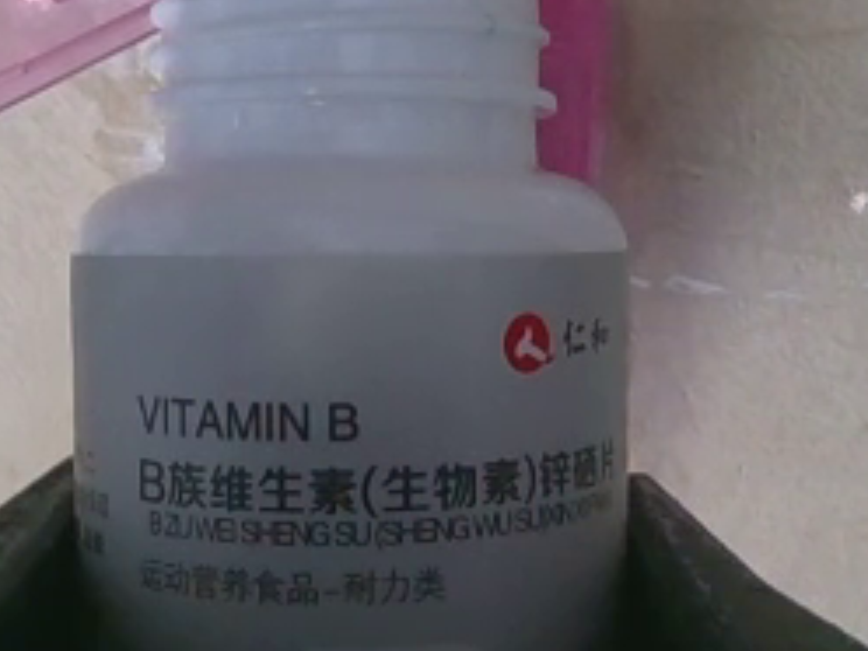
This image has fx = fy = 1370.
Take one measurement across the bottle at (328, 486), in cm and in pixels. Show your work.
Physical size ≈ 4.6 cm
Opposite edges: (78, 486), (624, 486)
Size in pixels = 624 − 78 = 546 px
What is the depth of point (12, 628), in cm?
10.2
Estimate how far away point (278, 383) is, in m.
0.10
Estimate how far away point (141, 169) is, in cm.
19.2
